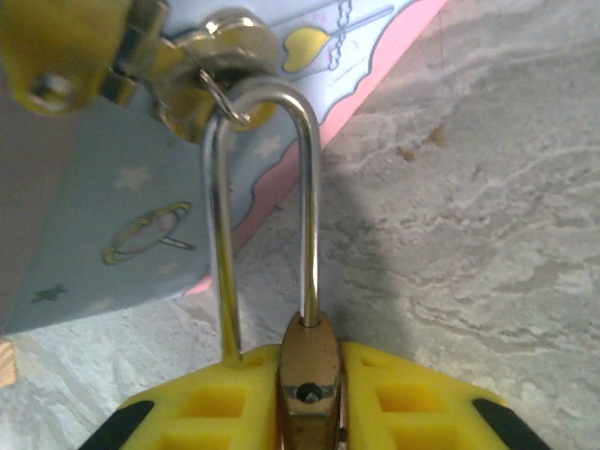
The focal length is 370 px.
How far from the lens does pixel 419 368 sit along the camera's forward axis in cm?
7.4

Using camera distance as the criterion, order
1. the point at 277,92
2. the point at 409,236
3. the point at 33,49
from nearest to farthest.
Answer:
the point at 33,49 < the point at 277,92 < the point at 409,236

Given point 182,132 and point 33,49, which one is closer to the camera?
point 33,49

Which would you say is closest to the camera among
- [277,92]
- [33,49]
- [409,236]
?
[33,49]

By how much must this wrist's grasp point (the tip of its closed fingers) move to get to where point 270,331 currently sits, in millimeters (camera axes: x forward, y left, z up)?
(19, 12, 3)

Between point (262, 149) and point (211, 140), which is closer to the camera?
point (211, 140)

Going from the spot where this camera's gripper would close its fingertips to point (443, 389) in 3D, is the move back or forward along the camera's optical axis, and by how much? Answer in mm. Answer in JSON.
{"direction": "back", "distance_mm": 27}

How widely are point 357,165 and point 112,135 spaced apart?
5.5cm

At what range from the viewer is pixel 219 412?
71mm

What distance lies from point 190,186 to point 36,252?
0.104 ft

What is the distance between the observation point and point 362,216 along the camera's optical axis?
0.09m

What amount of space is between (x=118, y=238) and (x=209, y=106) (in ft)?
0.12

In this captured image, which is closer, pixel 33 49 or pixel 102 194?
pixel 33 49

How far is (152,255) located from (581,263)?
94 mm

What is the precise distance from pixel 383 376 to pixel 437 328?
19 millimetres

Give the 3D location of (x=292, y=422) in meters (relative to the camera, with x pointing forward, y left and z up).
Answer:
(0.068, 0.002, -0.037)

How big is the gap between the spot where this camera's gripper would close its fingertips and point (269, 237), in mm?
38

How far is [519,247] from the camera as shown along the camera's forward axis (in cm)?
7.1

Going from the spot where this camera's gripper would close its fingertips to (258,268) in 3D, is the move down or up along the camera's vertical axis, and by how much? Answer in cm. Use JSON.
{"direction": "up", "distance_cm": 2.2}

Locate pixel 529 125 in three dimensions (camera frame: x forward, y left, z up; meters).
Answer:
(0.069, -0.043, 0.019)

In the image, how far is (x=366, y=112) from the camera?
3.52 inches

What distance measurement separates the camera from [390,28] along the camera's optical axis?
0.251 ft

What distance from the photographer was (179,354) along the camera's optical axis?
14.0 cm

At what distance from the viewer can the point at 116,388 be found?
6.76 inches

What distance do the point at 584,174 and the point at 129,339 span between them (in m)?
0.17

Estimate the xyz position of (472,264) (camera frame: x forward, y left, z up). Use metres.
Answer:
(0.077, -0.035, -0.008)

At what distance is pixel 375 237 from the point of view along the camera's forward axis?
9.0 centimetres
